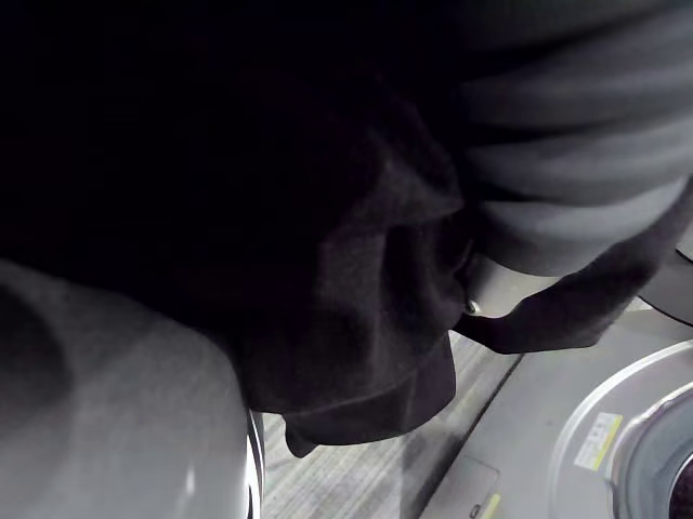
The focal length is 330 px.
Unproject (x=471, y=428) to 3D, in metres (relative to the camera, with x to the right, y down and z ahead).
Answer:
(0.241, 0.334, 0.686)

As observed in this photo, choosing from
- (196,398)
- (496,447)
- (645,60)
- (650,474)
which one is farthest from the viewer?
(496,447)

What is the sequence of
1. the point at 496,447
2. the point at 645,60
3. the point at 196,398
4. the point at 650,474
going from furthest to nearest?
the point at 496,447, the point at 650,474, the point at 196,398, the point at 645,60

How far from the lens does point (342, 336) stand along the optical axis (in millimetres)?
68

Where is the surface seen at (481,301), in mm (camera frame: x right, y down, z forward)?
(32, 8, 85)

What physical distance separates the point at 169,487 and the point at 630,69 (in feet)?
0.331

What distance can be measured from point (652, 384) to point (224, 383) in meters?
0.628

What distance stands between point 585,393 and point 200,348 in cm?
64.6

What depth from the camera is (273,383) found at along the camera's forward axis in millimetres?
74

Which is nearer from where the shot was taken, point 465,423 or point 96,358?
point 96,358

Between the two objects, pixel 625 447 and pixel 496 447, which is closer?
pixel 625 447

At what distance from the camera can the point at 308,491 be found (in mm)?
562

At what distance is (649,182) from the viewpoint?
0.178 ft

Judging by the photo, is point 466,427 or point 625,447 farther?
point 466,427

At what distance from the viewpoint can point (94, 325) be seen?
1.99 inches

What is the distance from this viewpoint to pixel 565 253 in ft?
0.214

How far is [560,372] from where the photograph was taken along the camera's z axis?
604 mm

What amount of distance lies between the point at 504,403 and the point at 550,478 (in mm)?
188

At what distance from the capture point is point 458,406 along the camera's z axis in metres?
0.689

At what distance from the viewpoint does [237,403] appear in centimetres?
7.2

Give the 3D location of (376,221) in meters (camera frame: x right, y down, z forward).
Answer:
(0.004, -0.009, 0.061)

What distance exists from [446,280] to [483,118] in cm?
3.6

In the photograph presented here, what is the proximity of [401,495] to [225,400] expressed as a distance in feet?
2.244
